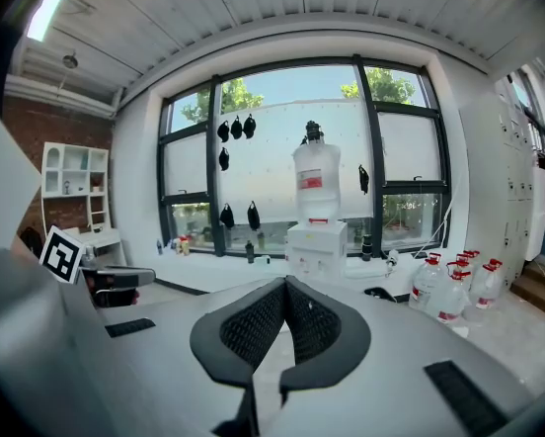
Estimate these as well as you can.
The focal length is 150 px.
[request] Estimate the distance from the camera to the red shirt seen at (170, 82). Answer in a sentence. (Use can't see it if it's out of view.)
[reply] can't see it
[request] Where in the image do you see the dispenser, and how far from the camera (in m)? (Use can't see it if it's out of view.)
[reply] (315, 234), 0.76 m
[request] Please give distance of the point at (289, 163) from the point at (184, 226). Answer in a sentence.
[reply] It's about 1.56 m.
